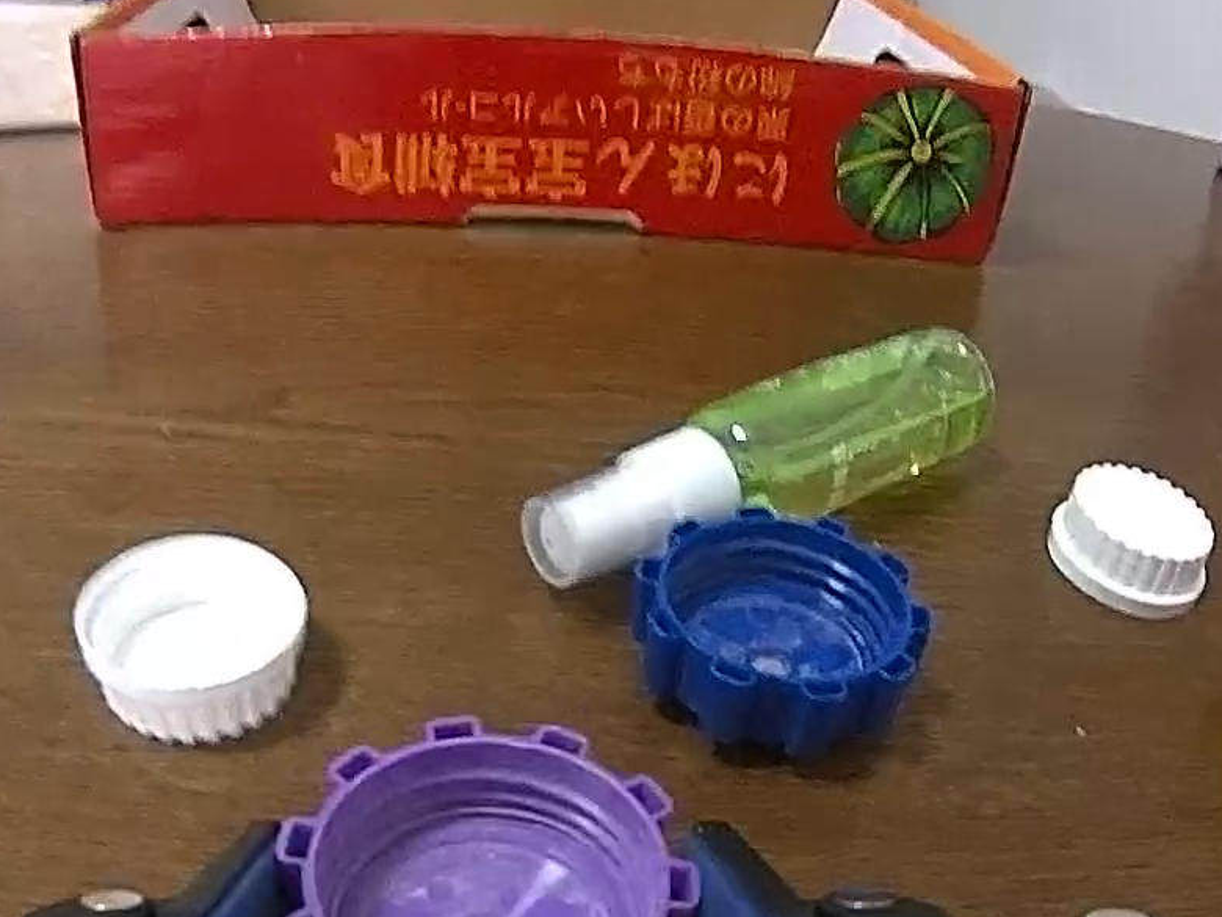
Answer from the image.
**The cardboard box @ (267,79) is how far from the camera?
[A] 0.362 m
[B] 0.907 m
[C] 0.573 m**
A

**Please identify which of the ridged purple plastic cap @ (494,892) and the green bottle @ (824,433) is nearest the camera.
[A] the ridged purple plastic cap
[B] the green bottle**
A

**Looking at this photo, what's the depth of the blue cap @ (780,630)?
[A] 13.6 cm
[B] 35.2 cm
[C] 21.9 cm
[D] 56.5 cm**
C

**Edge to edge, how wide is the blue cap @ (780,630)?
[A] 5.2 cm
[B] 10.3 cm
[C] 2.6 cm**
A

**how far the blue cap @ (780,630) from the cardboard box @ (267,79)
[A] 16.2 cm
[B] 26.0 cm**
B

